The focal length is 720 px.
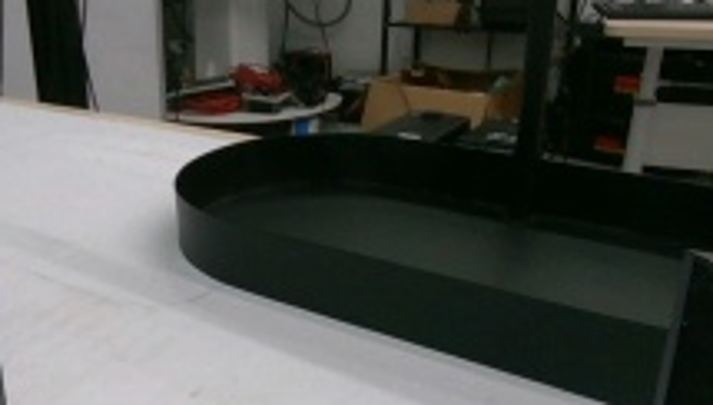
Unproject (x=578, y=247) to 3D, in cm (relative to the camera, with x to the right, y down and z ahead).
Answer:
(10.1, 2.2, 35.2)

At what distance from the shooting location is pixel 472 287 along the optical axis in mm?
242

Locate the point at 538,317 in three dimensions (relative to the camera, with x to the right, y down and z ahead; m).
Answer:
(0.056, 0.036, 0.234)

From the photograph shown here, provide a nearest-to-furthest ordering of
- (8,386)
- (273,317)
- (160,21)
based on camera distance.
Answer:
(8,386)
(273,317)
(160,21)

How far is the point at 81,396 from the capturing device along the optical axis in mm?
218

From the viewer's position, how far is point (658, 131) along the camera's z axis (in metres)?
1.812

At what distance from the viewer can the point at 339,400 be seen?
22.6 cm

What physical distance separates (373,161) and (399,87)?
7.569 feet

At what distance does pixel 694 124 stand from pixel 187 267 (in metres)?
1.706

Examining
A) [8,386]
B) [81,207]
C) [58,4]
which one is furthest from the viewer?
[58,4]

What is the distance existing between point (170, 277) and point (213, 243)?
1.04 inches

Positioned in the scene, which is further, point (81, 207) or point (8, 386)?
point (81, 207)

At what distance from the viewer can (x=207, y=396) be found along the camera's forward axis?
22.3cm

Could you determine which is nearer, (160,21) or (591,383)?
(591,383)

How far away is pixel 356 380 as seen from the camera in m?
0.238

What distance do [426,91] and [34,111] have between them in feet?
6.896

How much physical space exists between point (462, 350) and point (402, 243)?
0.105 metres

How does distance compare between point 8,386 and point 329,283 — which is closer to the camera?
point 8,386

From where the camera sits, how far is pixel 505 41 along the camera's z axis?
318.7 centimetres

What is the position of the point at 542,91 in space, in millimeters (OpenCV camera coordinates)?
(85, -51, 357)

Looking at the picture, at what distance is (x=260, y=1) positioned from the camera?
10.655 ft

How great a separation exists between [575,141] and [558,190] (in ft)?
8.191

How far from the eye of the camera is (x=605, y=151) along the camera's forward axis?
274.2 centimetres
